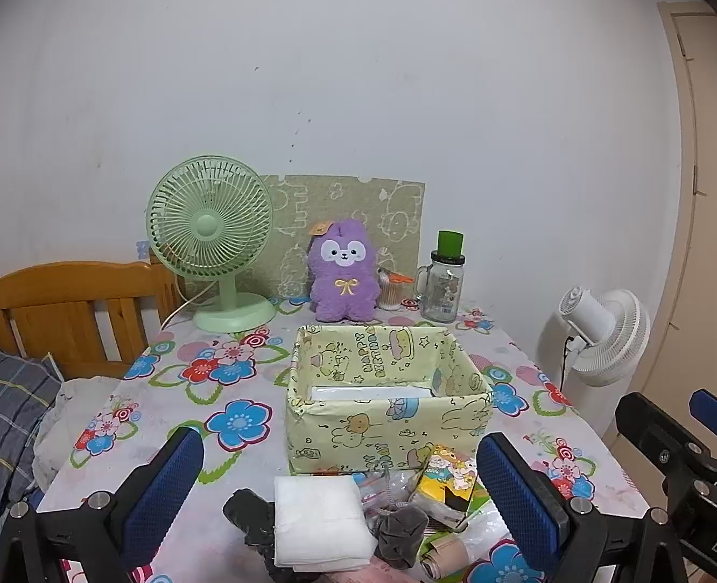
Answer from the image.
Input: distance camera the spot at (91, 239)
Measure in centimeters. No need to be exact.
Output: 64 cm or so.
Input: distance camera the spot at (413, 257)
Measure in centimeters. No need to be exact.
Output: 79 cm or so.
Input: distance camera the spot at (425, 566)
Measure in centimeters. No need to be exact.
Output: 20 cm or so.
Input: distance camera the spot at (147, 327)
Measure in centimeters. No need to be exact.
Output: 74 cm or so.
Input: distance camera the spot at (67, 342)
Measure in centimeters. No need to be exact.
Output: 68 cm or so.
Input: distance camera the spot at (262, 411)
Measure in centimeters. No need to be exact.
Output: 39 cm or so.
